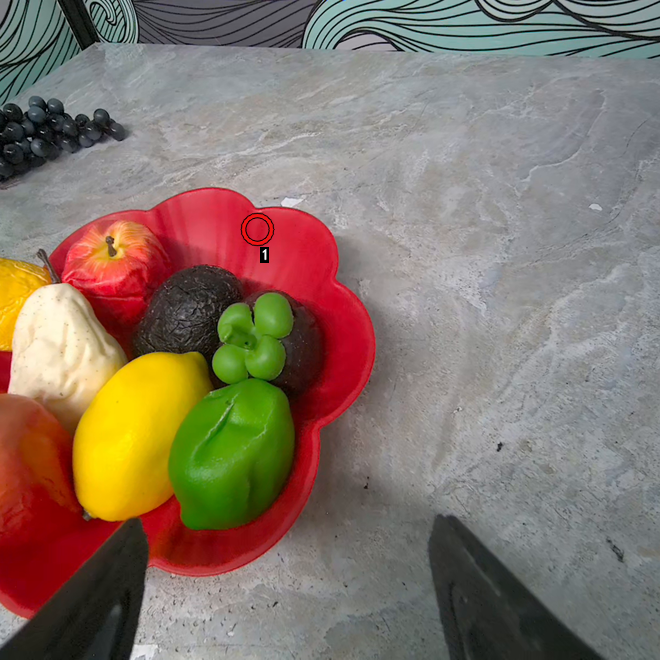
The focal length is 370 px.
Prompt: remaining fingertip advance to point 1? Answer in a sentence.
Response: The axial distance from the jaws to point 1 is 211 mm.

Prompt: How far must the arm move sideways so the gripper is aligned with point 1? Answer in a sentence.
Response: The lateral offset of point 1 from the gripper fingertips is 18 mm to the left.

